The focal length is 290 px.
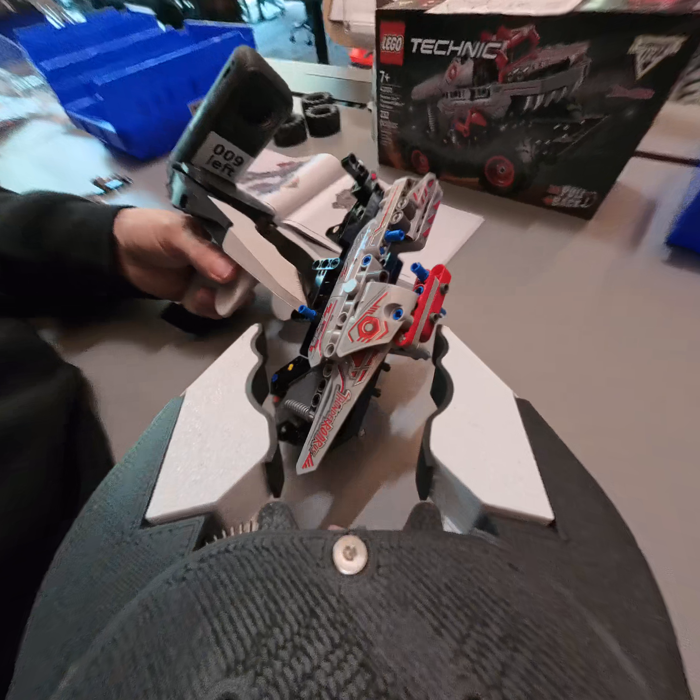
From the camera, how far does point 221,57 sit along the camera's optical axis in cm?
47.7

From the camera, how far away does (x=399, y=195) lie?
148mm

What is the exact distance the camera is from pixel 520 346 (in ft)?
0.74

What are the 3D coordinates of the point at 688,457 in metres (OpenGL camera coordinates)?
(0.198, -0.063, -0.172)

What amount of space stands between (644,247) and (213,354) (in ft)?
1.31

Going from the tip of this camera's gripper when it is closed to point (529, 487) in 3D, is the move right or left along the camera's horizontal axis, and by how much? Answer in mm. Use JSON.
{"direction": "right", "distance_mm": 39}

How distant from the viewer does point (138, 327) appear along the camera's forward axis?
11.02 inches

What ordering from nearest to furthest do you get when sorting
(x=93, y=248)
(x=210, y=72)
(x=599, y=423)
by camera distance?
1. (x=599, y=423)
2. (x=93, y=248)
3. (x=210, y=72)

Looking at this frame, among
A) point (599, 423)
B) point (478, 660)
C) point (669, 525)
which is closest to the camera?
point (478, 660)

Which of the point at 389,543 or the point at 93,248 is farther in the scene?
the point at 93,248

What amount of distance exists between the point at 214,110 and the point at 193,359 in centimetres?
18.3

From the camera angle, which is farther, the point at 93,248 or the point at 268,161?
the point at 268,161

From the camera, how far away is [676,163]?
1.106 ft

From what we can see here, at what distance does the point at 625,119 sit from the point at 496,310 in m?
0.18

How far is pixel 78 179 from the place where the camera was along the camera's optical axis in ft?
1.56

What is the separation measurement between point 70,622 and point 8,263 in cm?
32.7

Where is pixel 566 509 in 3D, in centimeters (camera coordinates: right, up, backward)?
(4.4, -3.3, -6.0)

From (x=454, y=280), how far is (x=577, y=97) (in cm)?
17.3

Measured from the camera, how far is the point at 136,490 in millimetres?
63

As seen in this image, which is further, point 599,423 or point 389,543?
point 599,423

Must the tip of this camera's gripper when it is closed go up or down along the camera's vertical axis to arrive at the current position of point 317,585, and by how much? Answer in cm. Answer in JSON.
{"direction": "down", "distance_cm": 5.1}

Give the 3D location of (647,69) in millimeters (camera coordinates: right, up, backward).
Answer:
(214, 202, -212)

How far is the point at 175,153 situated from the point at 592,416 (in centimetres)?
34.9

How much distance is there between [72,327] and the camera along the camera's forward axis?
28.8 cm

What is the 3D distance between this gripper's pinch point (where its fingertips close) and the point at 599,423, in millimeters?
174

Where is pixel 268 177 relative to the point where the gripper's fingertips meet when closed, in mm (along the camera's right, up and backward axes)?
(-111, 221, -248)

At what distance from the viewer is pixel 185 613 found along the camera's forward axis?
43 millimetres
